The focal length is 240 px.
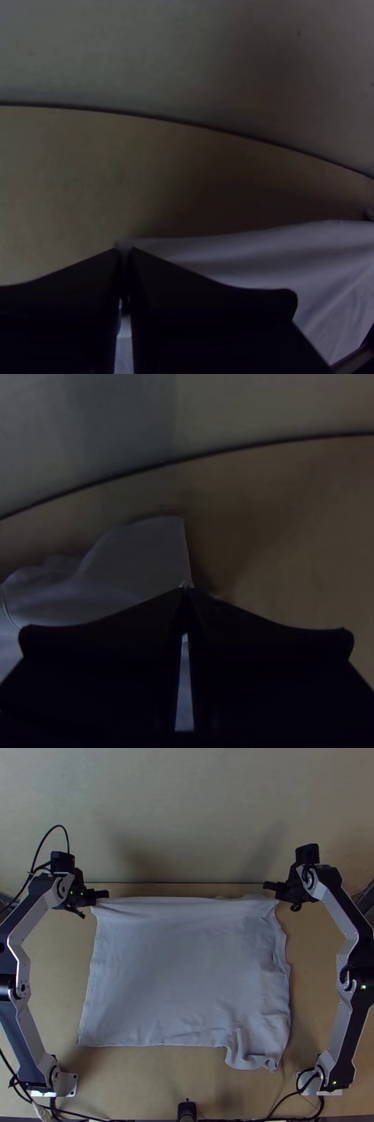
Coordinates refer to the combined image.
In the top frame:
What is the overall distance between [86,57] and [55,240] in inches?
6.63

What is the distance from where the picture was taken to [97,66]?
7.83 inches

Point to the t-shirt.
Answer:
(309,257)

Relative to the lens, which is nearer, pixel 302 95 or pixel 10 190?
pixel 10 190

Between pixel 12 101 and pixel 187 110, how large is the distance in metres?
0.205

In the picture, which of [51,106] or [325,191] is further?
[325,191]

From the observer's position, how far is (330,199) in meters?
0.340

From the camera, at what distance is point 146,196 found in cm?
22.7

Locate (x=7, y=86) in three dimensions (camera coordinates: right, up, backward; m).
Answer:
(-0.184, 0.112, -0.192)

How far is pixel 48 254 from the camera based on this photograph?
0.174 metres

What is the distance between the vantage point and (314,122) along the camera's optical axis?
295 mm

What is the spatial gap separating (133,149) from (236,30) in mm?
153

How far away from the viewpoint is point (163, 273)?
69mm

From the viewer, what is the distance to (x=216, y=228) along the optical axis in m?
0.242

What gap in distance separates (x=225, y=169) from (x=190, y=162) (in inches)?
1.75

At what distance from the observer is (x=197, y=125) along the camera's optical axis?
298 millimetres

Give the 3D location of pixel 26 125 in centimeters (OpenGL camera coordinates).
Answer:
(-15.9, 6.5, -20.2)

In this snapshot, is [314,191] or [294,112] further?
[314,191]
